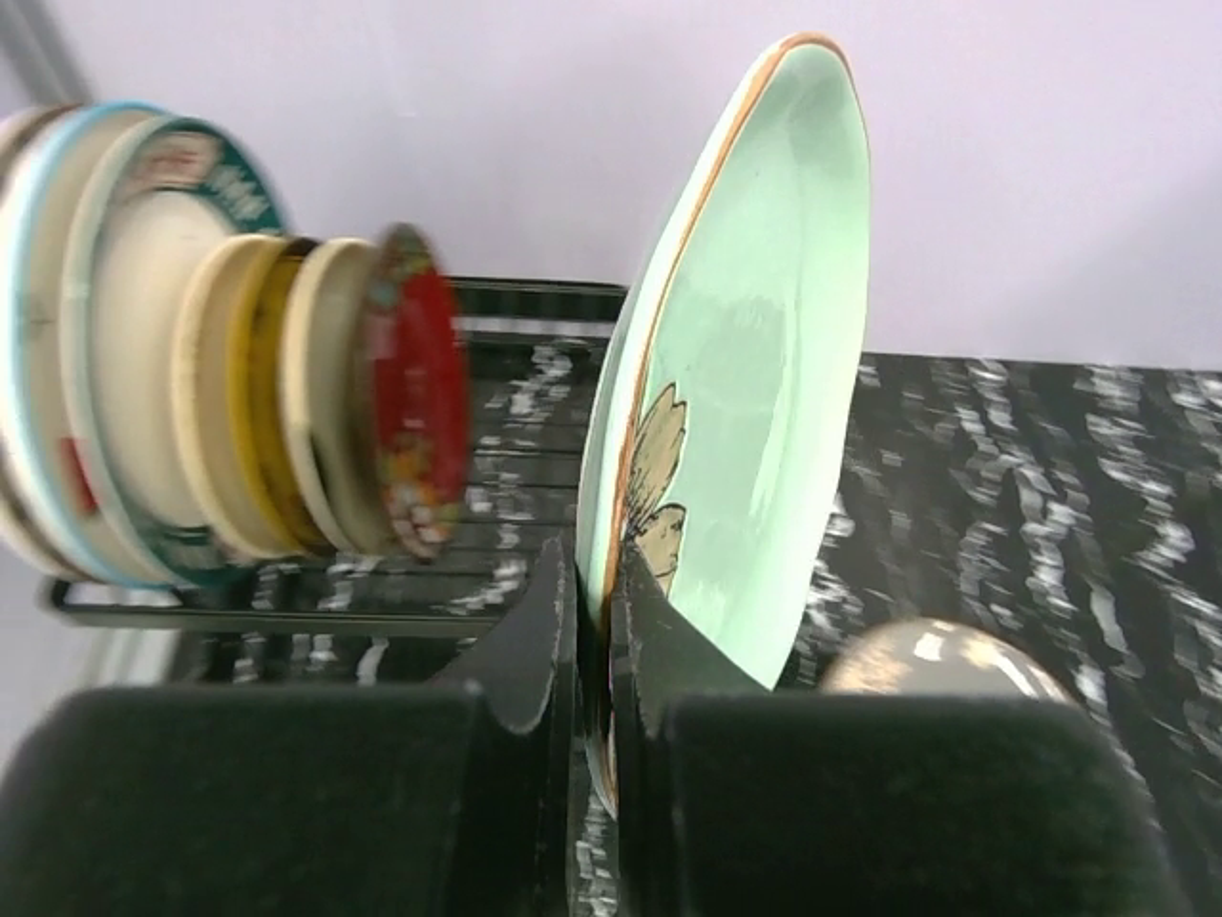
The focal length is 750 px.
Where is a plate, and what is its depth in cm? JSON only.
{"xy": [176, 190], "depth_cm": 31.0}
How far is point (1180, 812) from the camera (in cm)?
54.6
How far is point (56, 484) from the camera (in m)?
0.249
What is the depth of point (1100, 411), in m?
0.756
